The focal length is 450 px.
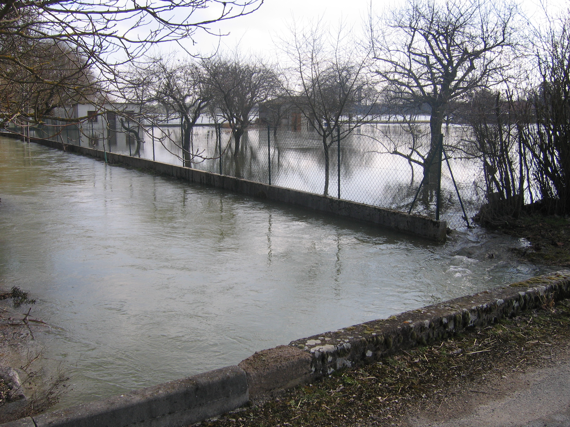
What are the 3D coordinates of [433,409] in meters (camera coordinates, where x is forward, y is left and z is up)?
(2.65, -0.87, -1.14)

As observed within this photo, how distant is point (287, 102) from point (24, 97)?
14.2 metres

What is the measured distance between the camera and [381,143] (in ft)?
42.4

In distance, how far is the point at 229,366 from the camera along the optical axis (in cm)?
270

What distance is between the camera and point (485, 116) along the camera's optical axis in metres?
7.76

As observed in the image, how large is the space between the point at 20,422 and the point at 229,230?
6.02 metres

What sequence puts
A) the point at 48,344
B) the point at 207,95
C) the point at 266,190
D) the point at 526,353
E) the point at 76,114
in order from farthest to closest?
1. the point at 76,114
2. the point at 207,95
3. the point at 266,190
4. the point at 48,344
5. the point at 526,353

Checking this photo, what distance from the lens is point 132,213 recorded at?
951 centimetres

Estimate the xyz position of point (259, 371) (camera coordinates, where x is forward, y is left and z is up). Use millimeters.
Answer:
(2746, 152, -956)

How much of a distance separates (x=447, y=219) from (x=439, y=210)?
3.70 feet

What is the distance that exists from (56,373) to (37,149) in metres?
28.1

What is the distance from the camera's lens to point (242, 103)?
23.5 meters

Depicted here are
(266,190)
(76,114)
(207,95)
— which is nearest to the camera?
(266,190)

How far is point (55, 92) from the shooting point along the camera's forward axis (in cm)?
501

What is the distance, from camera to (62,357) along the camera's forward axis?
12.1 feet

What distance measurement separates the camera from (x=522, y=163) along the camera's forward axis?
8.00 meters

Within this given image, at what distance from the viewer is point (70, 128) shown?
42.0 m

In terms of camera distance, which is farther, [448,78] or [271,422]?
[448,78]

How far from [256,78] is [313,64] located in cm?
1287

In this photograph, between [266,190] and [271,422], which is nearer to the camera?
[271,422]

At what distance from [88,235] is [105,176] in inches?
333

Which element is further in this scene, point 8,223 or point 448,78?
point 448,78

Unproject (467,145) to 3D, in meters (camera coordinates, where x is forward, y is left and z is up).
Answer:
(10.56, -4.24, 1.57)
